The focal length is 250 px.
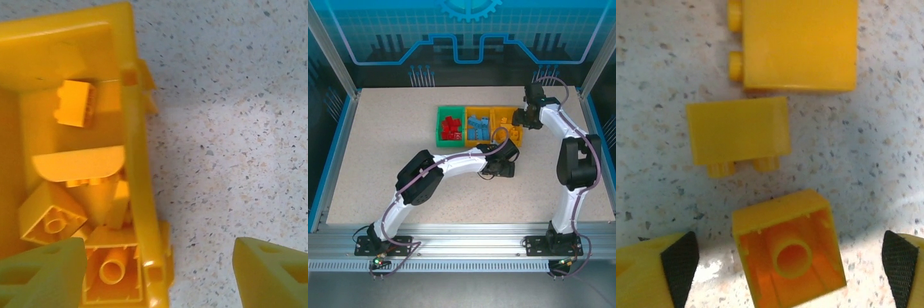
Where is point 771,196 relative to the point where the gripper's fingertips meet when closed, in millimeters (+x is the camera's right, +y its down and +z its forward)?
(-7, -17, 7)

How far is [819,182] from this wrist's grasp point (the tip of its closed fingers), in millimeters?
28

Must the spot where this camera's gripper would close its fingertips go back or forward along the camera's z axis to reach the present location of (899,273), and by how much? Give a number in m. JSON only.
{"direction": "back", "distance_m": 0.017}

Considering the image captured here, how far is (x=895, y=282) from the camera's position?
0.259 feet

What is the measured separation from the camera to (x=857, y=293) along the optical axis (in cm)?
11.2

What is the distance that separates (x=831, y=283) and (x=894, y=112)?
0.074 m

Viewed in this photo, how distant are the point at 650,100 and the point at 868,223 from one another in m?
0.100

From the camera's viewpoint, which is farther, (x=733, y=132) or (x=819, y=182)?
(x=819, y=182)

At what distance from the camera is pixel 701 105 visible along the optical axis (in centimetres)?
7.7

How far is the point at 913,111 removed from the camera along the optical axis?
0.348ft

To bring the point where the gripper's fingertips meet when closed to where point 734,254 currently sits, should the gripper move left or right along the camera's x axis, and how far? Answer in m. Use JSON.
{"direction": "left", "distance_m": 0.022}

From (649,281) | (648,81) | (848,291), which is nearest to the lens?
(649,281)

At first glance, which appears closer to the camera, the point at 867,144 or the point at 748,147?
the point at 748,147

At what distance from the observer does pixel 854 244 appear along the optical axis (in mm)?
109

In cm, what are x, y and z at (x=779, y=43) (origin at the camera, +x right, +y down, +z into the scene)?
(0.3, -3.5, 7.8)

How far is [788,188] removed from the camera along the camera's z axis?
3.96 inches

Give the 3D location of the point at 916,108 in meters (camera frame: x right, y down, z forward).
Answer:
(0.065, -0.020, 0.106)

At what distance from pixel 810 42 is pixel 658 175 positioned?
2.74 inches

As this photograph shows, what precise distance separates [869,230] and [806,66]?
7.7 cm

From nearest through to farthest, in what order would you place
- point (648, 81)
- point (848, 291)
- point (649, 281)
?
point (649, 281) < point (648, 81) < point (848, 291)

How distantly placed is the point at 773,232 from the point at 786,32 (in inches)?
2.59

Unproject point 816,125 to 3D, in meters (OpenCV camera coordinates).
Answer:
(0.019, -0.011, 0.100)

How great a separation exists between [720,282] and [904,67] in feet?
0.386

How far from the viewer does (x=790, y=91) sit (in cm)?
9.4

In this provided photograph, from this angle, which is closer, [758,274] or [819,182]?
[758,274]

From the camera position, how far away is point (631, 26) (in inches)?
3.34

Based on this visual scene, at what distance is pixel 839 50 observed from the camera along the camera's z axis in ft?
0.268
